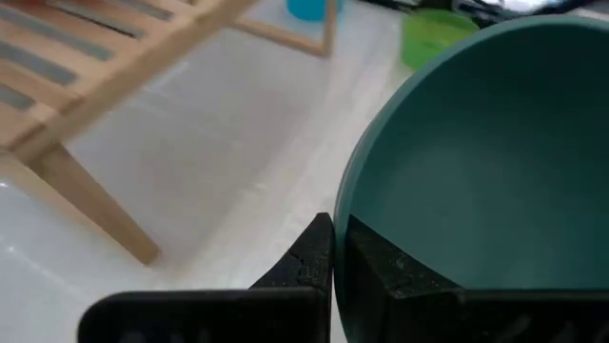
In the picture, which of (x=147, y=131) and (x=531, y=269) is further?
(x=147, y=131)

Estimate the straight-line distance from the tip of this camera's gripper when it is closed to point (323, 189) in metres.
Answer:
0.254

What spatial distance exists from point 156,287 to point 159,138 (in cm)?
19.5

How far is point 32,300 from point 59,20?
0.242 metres

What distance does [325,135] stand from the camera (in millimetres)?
414

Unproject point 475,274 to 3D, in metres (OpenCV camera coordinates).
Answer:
(0.076, 0.045, 0.137)

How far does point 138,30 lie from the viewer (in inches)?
8.56

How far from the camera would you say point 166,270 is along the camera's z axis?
29.9 cm

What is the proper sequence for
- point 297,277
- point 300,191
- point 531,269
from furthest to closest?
1. point 300,191
2. point 531,269
3. point 297,277

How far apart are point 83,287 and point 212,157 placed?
0.185 meters

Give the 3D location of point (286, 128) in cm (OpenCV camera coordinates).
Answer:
(-2.7, -6.3, 41.9)

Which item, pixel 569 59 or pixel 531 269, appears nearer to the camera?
pixel 569 59

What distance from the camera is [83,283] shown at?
0.939ft

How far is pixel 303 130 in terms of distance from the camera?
41.8cm

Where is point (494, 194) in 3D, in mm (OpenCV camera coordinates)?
(85, 9, 139)

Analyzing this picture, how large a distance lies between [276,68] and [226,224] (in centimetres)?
28.4

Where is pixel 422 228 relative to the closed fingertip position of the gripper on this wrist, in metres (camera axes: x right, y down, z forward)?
(0.039, 0.004, 0.023)

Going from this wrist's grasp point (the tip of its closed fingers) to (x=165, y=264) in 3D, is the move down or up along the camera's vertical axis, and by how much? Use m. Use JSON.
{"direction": "down", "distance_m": 0.070}

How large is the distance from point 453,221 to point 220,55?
484 millimetres

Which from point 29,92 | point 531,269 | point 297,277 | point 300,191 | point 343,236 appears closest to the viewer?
point 297,277

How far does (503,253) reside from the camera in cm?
14.0

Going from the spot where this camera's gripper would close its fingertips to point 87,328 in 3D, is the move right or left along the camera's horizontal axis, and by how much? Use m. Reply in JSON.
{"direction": "left", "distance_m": 0.036}

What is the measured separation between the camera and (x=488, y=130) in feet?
0.432

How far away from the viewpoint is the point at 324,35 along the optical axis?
501 millimetres

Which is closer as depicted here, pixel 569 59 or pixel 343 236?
pixel 343 236

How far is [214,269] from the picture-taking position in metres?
0.302

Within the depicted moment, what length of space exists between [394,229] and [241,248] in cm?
22.2
